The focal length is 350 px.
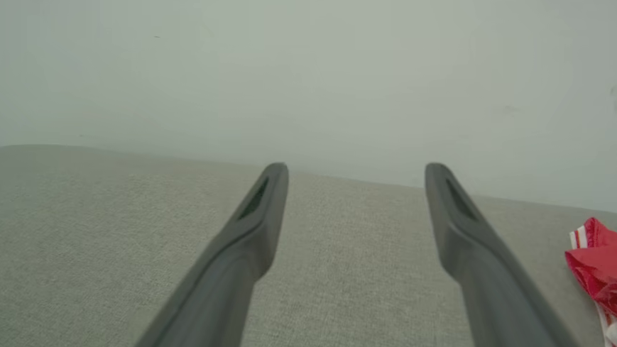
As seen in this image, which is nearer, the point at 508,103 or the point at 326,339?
the point at 326,339

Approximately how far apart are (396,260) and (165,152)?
644mm

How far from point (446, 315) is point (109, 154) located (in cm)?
58.7

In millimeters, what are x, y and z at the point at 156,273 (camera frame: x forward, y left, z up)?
(322, 131, -86)

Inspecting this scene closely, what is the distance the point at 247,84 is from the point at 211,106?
9.8 cm

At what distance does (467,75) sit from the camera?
53.2 cm

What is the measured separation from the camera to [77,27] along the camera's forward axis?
0.74 m

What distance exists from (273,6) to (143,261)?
45.6 centimetres

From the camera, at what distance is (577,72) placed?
475 mm

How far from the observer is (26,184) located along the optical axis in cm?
49.8

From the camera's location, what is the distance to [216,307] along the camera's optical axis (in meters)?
0.07

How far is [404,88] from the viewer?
576mm

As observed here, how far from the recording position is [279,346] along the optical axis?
25.1cm

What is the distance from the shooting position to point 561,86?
0.49 meters

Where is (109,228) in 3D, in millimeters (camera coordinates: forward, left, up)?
(387, 205, -57)

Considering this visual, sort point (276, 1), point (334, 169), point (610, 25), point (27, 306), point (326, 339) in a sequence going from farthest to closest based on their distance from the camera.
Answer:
1. point (334, 169)
2. point (276, 1)
3. point (610, 25)
4. point (27, 306)
5. point (326, 339)

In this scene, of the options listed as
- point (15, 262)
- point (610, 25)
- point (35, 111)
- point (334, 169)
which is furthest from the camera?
point (35, 111)

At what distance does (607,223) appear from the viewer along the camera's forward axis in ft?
1.23

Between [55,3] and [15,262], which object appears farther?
[55,3]

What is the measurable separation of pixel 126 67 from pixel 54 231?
0.47 meters

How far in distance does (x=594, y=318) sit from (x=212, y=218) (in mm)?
366

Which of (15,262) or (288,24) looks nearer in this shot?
(15,262)

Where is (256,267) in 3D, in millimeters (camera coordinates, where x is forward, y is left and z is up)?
(84, 12, -22)
